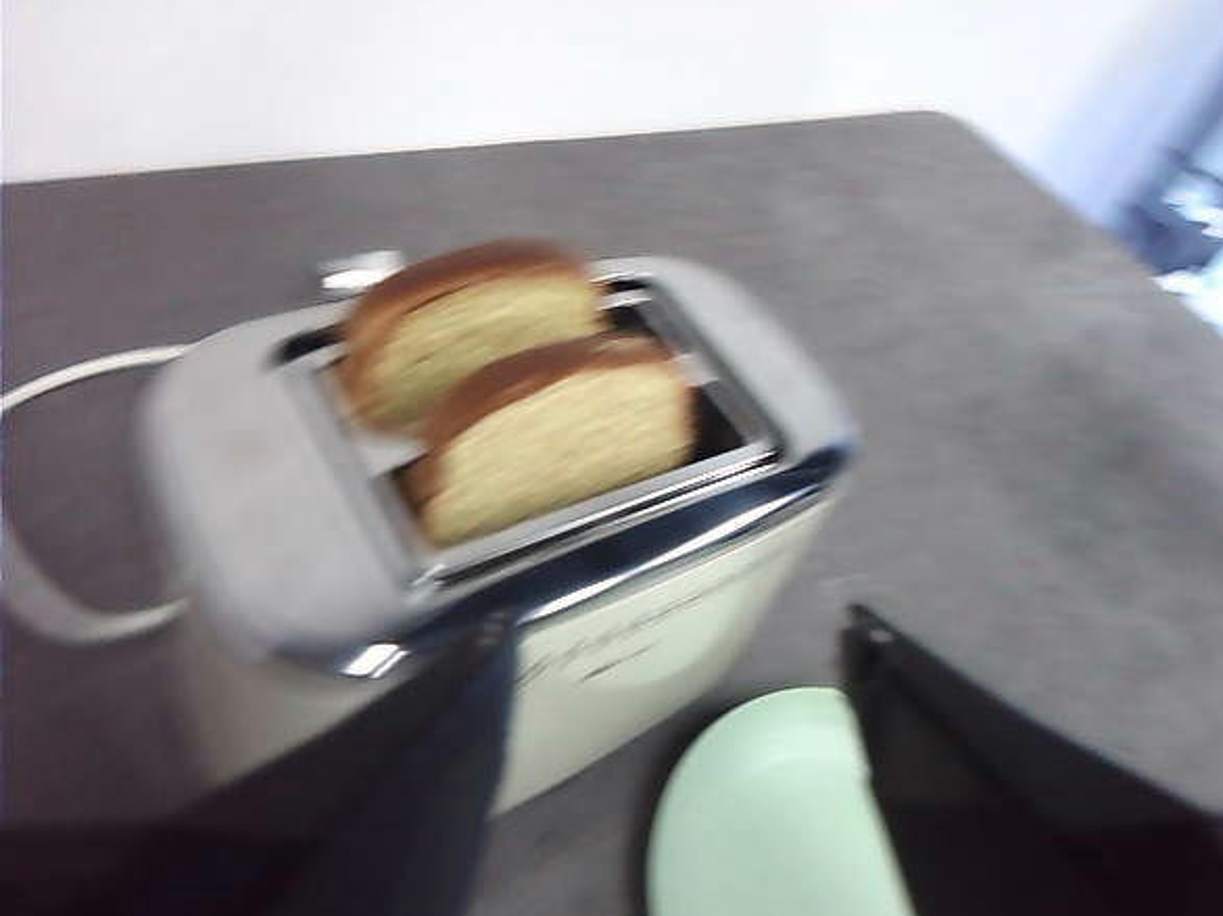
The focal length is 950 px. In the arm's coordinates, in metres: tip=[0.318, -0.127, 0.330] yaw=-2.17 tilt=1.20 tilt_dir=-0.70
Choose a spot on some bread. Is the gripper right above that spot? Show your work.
Bread: pixel (554, 435)
Spot straight below the gripper: below the image
Offset right in the image ≈ -0.017 m
Offset up in the image ≈ 0.153 m
Image right, in the arm's axes = (cos(yaw), sin(yaw)) = (cos(-2.17), sin(-2.17)) = (-0.564, -0.826)
Image up, in the arm's axes = (-sin(yaw), cos(yaw)) = (0.826, -0.564)
Move = offset right × image right + offset up × image up = -0.017 × (-0.564, -0.826) + 0.153 × (0.826, -0.564) = (0.136, -0.072) m
Goal = tip + move = (0.318, -0.127) + (0.136, -0.072) = (0.454, -0.199) m
Distance to move = √(0.136² + (-0.072)²) = 0.154 m
Lined up (within 0.02 m)? 0.154 ≥ 0.02, so no
